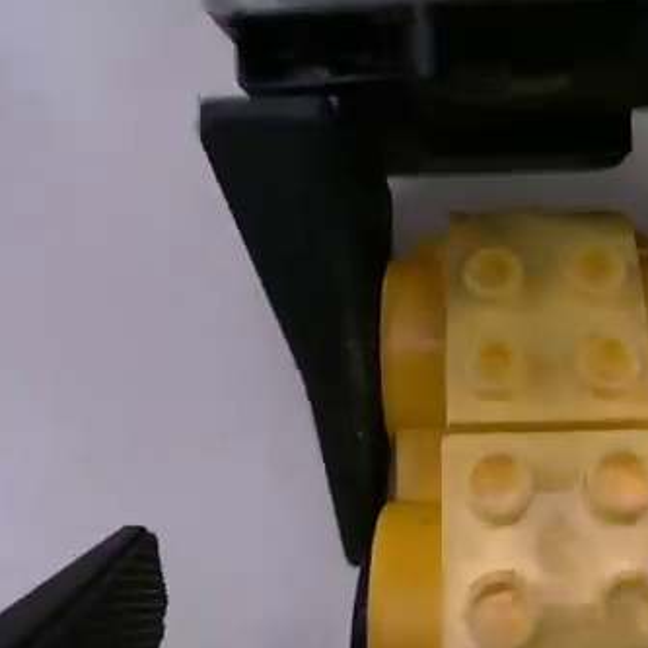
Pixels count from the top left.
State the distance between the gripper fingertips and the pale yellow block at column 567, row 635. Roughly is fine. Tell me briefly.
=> About 2 cm.
